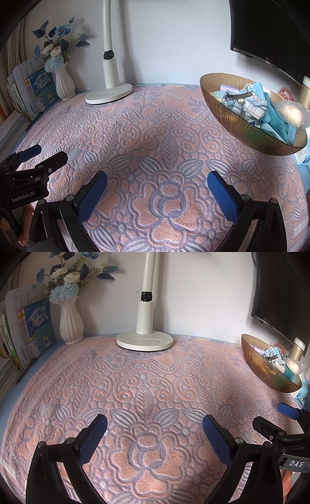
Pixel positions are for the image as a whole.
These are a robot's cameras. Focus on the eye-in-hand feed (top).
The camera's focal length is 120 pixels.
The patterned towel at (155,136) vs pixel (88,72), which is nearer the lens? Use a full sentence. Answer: From the camera's viewpoint, the closer of the patterned towel at (155,136) and pixel (88,72) is the patterned towel at (155,136).
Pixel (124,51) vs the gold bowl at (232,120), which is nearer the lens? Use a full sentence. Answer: From the camera's viewpoint, the closer of pixel (124,51) and the gold bowl at (232,120) is the gold bowl at (232,120).
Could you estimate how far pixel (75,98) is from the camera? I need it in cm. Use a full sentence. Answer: Relative to the camera, pixel (75,98) sits at a depth of 35.1cm.
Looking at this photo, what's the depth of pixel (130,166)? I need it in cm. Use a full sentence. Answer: The z-distance from the camera to pixel (130,166) is 16.2cm.
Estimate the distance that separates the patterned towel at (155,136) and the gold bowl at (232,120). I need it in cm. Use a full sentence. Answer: The 3D distance between the patterned towel at (155,136) and the gold bowl at (232,120) comes to 12.5cm.
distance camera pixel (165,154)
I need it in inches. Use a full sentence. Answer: Pixel (165,154) appears at a camera distance of 6.9in.
